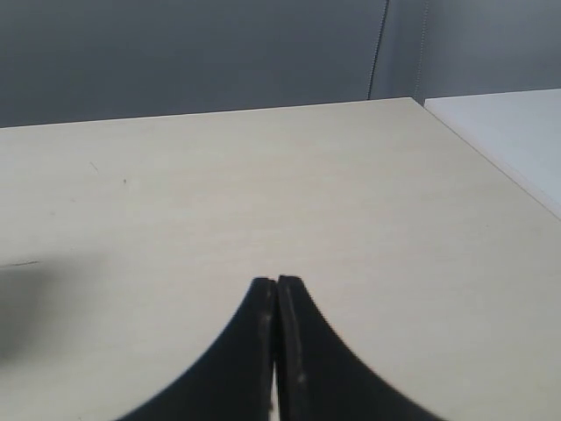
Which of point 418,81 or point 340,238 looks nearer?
point 340,238

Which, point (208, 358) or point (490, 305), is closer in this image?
point (208, 358)

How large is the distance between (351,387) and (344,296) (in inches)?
11.77

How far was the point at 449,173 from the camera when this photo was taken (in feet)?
1.716

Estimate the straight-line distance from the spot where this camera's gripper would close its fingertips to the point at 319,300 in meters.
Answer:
0.244

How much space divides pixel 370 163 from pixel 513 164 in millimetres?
170

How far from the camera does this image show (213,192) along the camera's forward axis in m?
0.484

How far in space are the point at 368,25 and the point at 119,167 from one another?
1.957ft

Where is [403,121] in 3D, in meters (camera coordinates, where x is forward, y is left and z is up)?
(0.645, -0.185, 0.106)

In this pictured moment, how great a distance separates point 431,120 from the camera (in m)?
0.646

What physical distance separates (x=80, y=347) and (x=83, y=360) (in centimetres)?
1.2

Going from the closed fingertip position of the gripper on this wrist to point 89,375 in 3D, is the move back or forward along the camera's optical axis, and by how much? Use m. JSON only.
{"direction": "forward", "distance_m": 0.178}

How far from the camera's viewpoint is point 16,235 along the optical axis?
0.421 m

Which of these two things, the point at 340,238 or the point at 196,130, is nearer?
the point at 340,238

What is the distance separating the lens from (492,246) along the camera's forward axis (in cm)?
41.2

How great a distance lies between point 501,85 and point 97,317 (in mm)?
837

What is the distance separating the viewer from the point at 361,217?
0.448 meters

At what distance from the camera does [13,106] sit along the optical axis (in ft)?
2.555

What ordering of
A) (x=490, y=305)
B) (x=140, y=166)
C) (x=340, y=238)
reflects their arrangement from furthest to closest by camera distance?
(x=140, y=166) > (x=340, y=238) > (x=490, y=305)

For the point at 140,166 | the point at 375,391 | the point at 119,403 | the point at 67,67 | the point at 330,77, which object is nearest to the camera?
the point at 375,391

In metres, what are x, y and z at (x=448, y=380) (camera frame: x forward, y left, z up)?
(0.297, -0.115, -0.128)

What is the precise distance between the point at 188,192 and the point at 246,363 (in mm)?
421

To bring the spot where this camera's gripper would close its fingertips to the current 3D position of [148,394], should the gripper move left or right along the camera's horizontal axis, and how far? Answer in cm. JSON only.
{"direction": "left", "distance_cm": 8.6}

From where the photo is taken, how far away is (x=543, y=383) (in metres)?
0.295

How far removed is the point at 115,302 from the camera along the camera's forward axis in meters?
0.353

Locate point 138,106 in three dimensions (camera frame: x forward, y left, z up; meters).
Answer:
(0.841, 0.272, 0.166)

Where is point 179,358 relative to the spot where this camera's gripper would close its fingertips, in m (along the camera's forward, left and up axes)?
(0.190, 0.071, -0.086)
